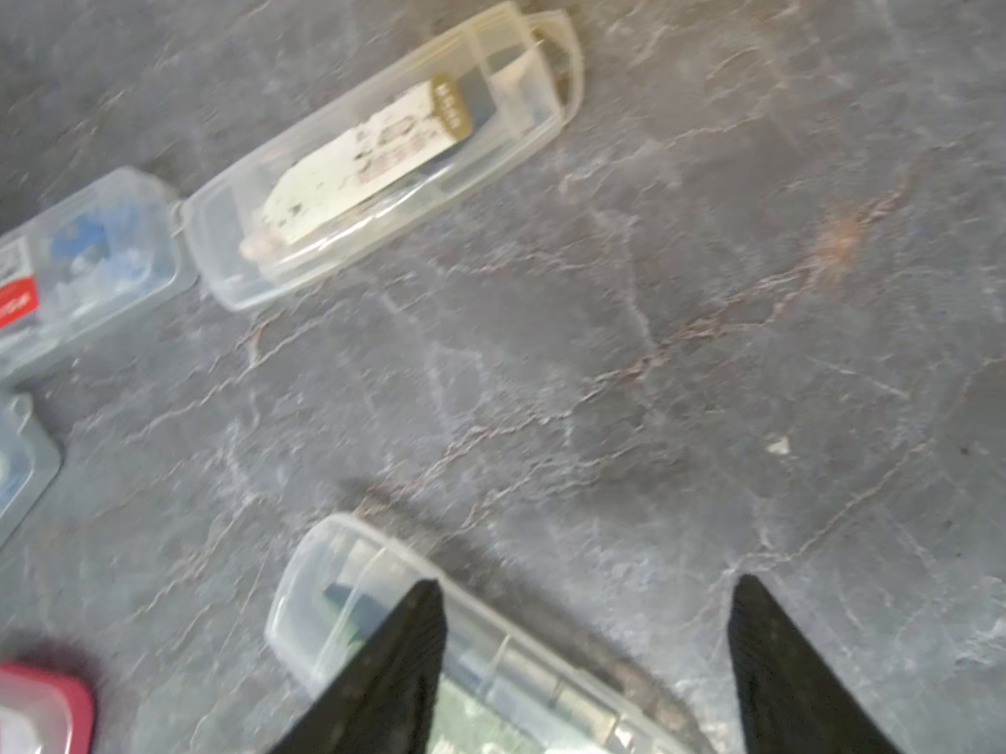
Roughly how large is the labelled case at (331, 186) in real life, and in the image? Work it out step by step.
Physical span ~ 14.4 cm
Edges: (198, 265), (577, 42)
Span in pixels = sqrt((577 - 198)**2 + (265 - 42)**2) = 440 px
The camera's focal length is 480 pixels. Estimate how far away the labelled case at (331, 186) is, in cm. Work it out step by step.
Distance from the camera = focal length * physical span / span in pixels = 480 * 14.4 / 440 = 15.7 cm
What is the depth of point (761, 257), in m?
0.14
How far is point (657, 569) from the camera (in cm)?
14.0
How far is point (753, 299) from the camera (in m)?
0.14
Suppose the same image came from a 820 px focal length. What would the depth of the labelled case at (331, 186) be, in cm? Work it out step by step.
Distance from the camera = focal length * physical span / span in pixels = 820 * 14.4 / 440 = 26.8 cm
